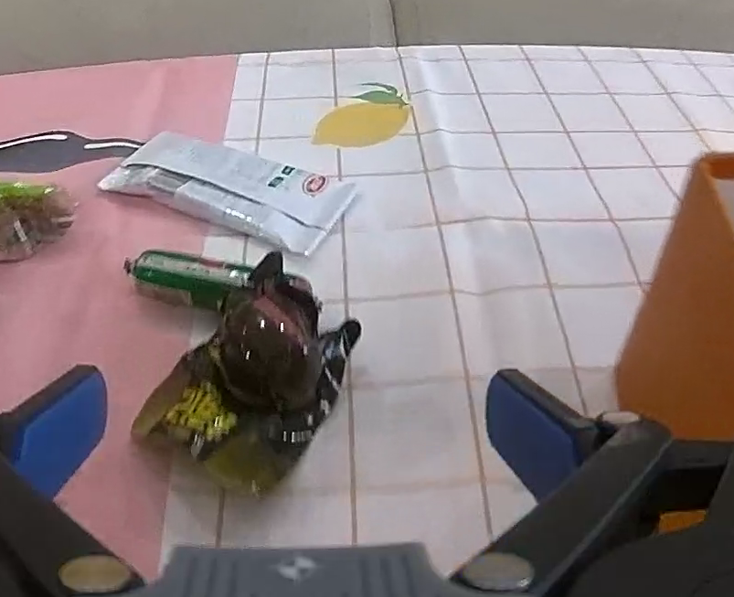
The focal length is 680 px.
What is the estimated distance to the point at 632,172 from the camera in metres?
0.389

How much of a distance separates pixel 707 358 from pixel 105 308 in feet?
0.852

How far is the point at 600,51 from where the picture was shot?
50.1cm

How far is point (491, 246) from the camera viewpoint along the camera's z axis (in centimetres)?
34.3

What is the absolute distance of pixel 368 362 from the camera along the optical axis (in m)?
0.296

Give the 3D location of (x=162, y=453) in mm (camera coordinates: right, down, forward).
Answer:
(-81, 63, 262)

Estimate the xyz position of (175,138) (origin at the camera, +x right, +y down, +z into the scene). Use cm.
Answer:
(-11.5, -9.6, 39.6)

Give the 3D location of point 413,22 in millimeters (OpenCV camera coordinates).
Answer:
(43, -235, 554)

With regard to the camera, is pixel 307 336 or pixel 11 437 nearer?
pixel 11 437

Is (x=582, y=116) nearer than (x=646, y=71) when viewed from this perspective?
Yes

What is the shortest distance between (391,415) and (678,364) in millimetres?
116

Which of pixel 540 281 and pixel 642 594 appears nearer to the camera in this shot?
pixel 642 594

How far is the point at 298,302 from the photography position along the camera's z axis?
0.927ft

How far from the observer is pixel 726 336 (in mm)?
185

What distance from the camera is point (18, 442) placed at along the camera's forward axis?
0.093 meters

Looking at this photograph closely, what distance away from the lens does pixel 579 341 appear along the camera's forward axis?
0.302 metres

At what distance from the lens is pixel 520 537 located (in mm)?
68

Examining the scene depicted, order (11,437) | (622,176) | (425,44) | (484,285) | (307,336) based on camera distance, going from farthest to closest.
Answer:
(425,44) > (622,176) > (484,285) > (307,336) > (11,437)

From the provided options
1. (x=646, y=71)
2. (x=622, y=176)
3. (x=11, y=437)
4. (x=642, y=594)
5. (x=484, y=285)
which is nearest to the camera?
(x=642, y=594)

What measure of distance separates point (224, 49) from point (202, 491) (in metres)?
0.377

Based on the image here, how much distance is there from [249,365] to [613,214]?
0.220m

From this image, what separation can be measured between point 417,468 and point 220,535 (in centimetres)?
7.8

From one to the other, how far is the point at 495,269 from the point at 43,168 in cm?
27.9
